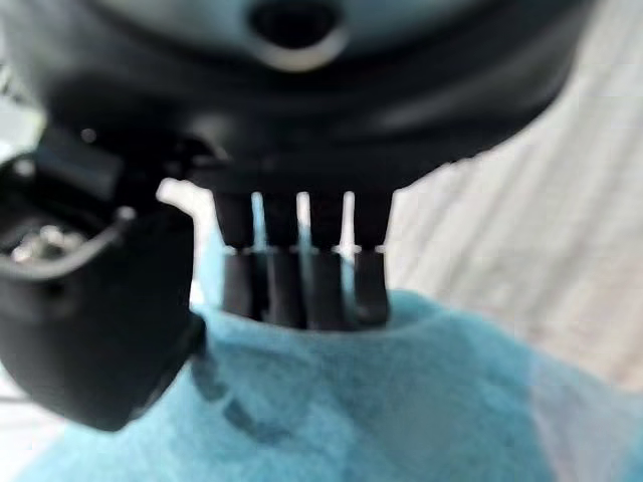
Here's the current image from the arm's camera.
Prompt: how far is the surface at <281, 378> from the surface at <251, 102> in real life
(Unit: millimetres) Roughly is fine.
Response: 79 mm.

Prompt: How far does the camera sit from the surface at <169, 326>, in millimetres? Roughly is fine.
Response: 76 mm.

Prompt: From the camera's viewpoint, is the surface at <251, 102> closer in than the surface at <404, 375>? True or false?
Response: True.

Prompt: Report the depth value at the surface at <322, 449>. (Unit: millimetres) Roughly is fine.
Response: 98 mm.

